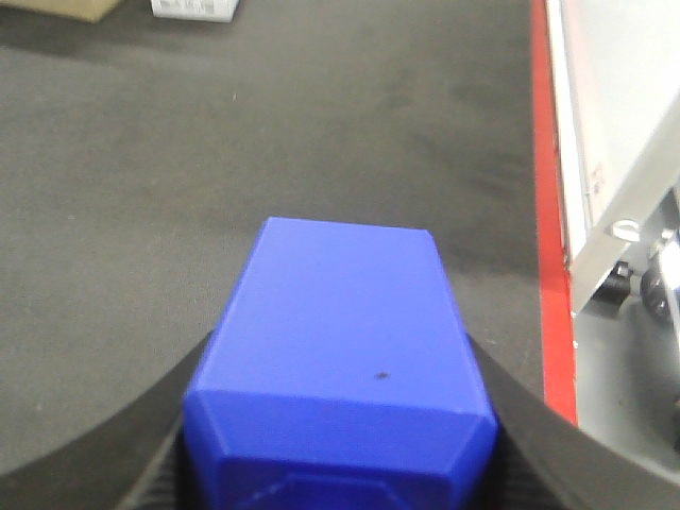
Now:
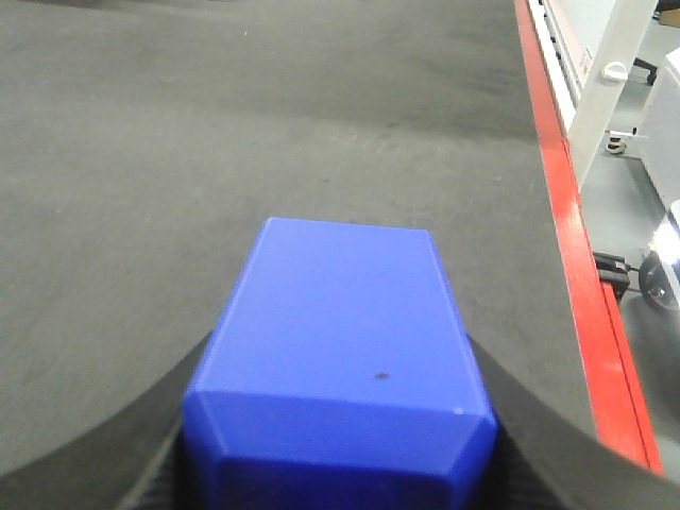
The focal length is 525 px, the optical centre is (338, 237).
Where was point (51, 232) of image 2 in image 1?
[33, 440]
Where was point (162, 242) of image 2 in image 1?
hidden
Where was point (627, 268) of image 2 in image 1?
[629, 273]
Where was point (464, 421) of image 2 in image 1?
moved
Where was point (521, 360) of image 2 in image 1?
out of view
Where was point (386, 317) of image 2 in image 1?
moved
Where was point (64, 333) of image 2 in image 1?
out of view
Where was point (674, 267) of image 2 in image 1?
[675, 290]
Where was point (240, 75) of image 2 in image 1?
[228, 172]
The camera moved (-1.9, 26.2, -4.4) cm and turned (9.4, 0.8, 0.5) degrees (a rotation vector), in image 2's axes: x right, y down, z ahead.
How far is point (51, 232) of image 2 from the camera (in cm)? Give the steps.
Same point in image 1: (33, 440)
Lens distortion: small
Corrected for the turn = (33, 440) rotated by (-9.4, -0.8, -0.5) degrees = (-1, 552)
Disparity in y = 552 − 232 = 320 px
Pixels from centre = 552 − 237 = 315 px
Depth = (focal length × move down − pixels from centre × move ahead) / disparity = (525 × 26.2 − 315 × (-4.4)) / 320 = (13755 − (-1386)) / 320 = 15141 / 320 = 47.3 cm
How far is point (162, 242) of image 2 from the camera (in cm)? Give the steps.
Same point in image 1: hidden, so can't triangulate
Depth by eye ≈ 46.9 cm
